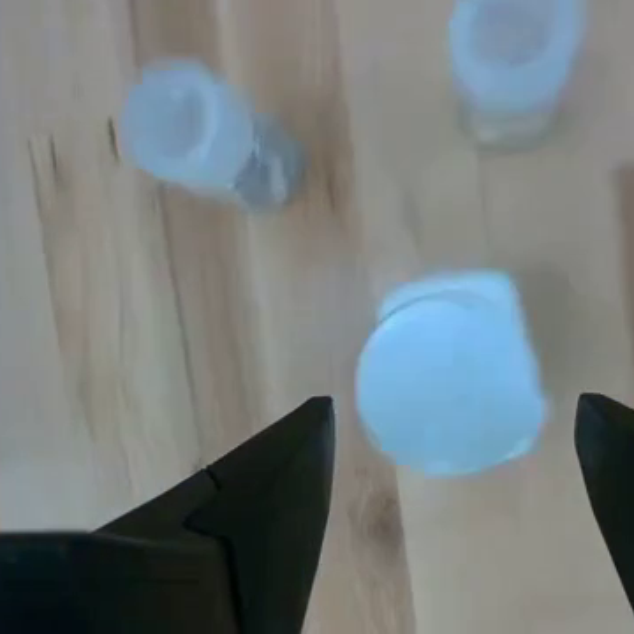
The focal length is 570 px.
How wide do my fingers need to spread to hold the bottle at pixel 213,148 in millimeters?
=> about 29 mm
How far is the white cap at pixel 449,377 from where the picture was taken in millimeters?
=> about 121 mm
